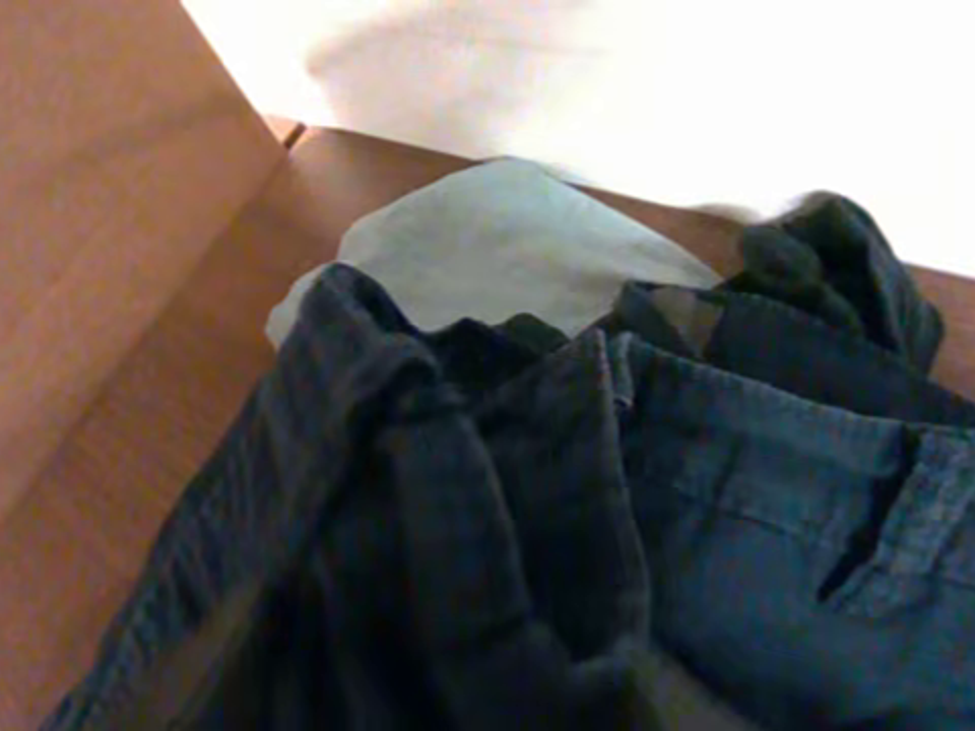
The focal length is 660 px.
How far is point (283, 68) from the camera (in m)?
0.411
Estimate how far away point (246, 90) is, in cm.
39.9
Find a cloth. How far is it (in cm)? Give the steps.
Pixel: (496, 244)
Endpoints: (345, 239), (690, 254)
Span in pixels = √((690 - 345)² + (254 - 239)²) = 345 px
True span ≈ 17.7 cm
Depth = focal length · true span / span in pixels = 660 · 17.7 / 345 = 33.9 cm
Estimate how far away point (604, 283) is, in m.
0.283
